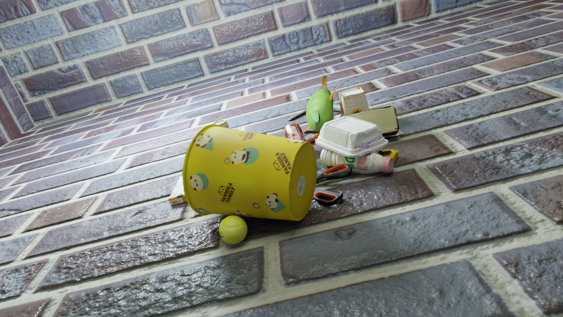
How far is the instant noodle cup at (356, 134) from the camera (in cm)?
109.9
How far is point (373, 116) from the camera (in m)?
1.188
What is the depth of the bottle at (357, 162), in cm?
108.2
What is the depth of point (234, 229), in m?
0.891
